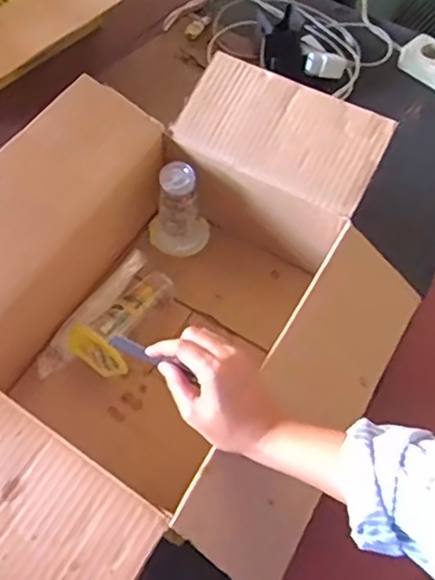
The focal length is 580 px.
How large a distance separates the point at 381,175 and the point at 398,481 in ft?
1.608

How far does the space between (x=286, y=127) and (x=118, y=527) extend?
0.425m

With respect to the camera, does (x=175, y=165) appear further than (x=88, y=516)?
Yes

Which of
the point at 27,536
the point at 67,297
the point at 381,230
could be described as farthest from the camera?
the point at 381,230

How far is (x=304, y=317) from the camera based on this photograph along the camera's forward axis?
620mm

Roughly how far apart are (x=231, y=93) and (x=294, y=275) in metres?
0.233

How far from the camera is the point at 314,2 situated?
100.7 centimetres

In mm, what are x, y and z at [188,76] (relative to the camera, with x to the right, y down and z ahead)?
(-48, -349, 908)

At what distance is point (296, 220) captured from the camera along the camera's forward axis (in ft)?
2.151

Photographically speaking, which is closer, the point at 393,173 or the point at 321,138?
the point at 321,138

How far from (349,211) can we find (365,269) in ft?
0.206

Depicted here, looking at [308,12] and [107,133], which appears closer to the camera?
[107,133]

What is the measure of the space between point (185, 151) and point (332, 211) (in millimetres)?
183

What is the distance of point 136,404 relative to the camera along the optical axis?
64.8 cm

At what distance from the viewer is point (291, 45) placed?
839 mm

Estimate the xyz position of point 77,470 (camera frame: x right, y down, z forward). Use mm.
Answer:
(-114, 143, 493)

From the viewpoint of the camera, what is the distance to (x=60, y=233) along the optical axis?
1.971ft

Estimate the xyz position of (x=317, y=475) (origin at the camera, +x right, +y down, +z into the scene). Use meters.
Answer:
(0.073, 0.132, 0.456)

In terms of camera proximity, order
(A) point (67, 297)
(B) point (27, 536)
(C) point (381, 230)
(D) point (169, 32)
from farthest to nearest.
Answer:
(D) point (169, 32) → (C) point (381, 230) → (A) point (67, 297) → (B) point (27, 536)

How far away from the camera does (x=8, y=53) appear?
0.734 m

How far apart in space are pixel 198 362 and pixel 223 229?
29.5cm

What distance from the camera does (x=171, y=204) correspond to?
664 mm

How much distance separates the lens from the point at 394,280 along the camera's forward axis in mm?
625
